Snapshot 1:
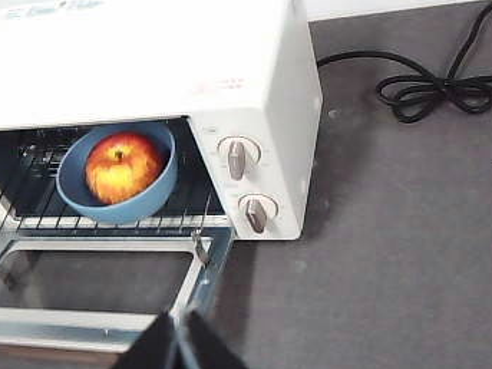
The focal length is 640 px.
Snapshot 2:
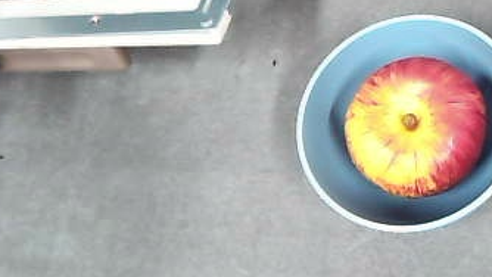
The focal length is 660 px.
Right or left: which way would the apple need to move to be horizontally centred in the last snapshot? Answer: Left.
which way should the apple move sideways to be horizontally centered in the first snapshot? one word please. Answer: Right.
